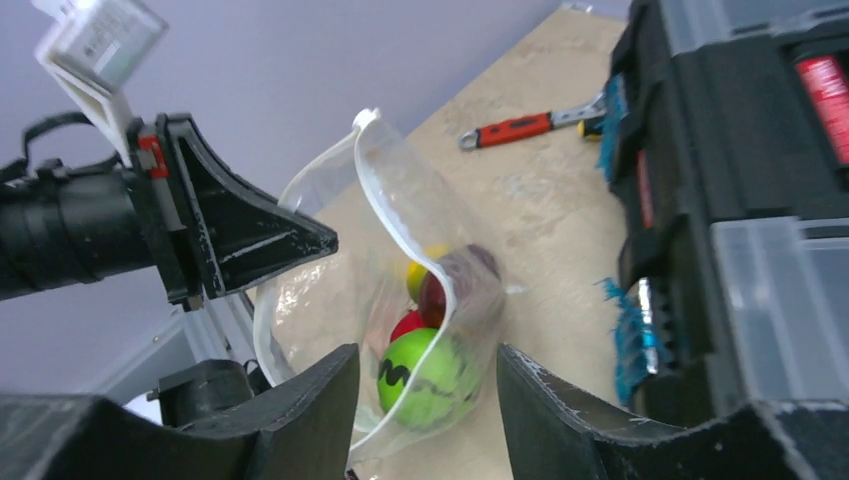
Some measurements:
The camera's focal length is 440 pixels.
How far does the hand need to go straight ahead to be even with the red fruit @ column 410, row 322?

~147 mm

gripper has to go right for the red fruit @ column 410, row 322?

no

